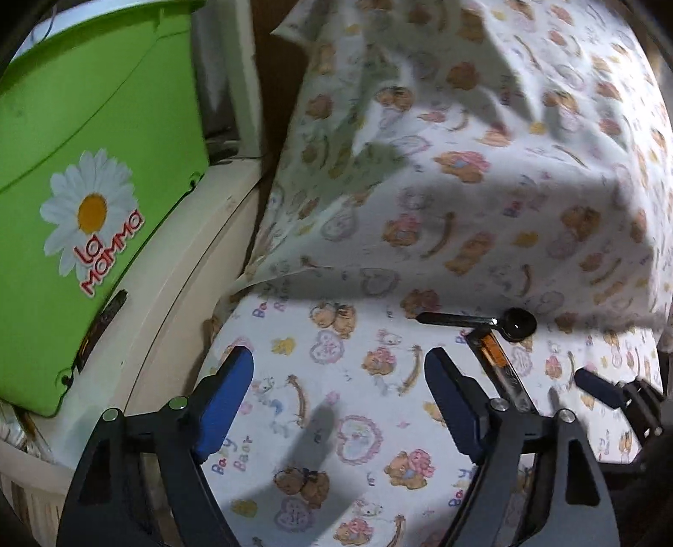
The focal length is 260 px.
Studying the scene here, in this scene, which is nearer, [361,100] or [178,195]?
[361,100]

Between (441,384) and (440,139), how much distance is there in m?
0.157

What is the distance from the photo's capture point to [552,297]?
17.8 cm

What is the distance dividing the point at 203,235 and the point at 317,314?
16.0 centimetres

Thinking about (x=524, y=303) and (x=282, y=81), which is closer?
(x=524, y=303)

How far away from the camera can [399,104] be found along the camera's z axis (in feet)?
0.675

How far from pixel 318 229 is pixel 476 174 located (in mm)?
105

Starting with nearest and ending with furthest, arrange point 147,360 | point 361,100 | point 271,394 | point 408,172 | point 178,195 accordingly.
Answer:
point 408,172
point 271,394
point 147,360
point 361,100
point 178,195

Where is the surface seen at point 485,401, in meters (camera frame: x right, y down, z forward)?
(0.049, 0.042, 0.068)

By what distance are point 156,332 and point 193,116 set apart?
9.99 inches

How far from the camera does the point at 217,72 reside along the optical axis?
0.263 meters

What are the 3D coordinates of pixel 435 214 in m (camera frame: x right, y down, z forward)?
(0.059, -0.036, 0.146)

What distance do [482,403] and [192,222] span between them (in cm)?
30.9

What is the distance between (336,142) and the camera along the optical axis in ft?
0.865

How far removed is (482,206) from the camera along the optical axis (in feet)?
0.443

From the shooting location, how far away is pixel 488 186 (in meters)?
0.126

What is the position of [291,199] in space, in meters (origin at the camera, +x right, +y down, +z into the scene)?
(-0.055, -0.092, 0.313)

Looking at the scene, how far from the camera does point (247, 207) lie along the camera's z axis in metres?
0.346

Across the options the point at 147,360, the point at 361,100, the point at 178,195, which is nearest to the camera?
the point at 147,360

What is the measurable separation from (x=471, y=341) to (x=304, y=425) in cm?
14.7

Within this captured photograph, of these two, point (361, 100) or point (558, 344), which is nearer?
point (558, 344)

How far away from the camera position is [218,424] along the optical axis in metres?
0.070

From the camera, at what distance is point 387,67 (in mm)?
200
